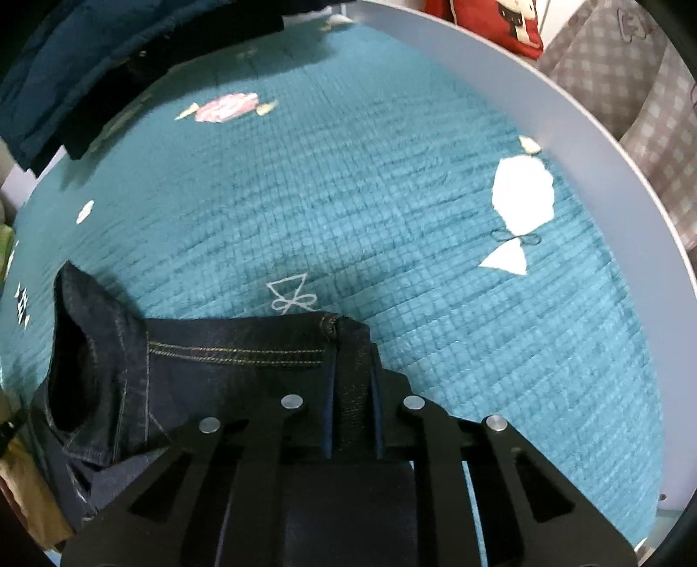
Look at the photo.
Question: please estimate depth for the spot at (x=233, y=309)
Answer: 17.7 cm from the camera.

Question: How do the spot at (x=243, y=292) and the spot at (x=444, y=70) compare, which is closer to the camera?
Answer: The spot at (x=243, y=292) is nearer.

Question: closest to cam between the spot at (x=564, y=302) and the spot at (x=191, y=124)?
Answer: The spot at (x=564, y=302) is nearer.

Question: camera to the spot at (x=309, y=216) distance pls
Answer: The depth is 19.8 cm.

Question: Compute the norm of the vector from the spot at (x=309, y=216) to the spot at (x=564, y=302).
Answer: Looks like 21.1 cm.

